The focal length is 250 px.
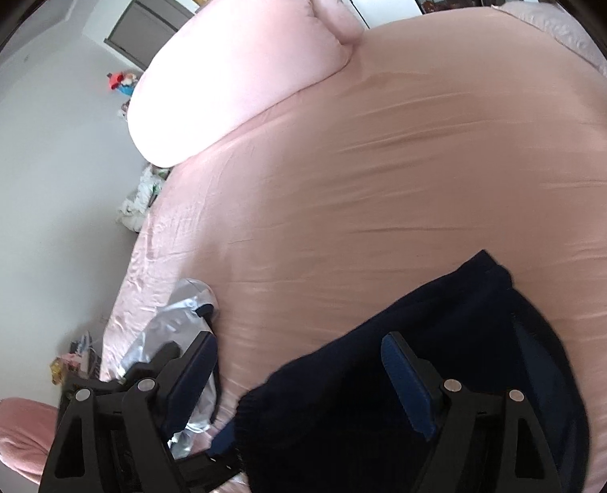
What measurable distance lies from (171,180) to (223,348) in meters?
0.839

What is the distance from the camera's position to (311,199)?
318mm

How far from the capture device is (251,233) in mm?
362

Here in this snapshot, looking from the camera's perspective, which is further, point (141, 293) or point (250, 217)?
point (141, 293)

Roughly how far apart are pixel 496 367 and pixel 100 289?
2337 millimetres

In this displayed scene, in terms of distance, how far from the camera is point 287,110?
52.4 cm

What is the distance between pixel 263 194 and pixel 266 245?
107 millimetres

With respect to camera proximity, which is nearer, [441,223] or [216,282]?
[441,223]

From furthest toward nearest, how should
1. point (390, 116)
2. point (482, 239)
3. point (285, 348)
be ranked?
1. point (390, 116)
2. point (285, 348)
3. point (482, 239)

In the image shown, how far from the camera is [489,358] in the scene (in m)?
0.125

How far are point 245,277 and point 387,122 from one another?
0.293 meters

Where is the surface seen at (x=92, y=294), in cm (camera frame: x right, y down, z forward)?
(-176.1, 35.6, 147.1)

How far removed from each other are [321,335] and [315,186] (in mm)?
194

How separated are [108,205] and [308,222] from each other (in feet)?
6.896

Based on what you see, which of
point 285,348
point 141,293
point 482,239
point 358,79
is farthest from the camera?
point 141,293

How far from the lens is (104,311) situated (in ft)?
5.103

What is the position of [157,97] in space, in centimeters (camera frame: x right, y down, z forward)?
(-41.6, -44.1, 52.6)

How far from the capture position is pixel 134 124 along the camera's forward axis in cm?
59.5

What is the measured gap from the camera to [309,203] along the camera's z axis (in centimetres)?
31.6

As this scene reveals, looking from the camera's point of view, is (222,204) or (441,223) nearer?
(441,223)

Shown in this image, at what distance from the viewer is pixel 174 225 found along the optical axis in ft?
1.993

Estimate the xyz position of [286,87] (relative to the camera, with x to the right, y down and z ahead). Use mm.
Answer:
(-41, -398, 526)

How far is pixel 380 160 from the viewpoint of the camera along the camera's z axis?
27.9cm
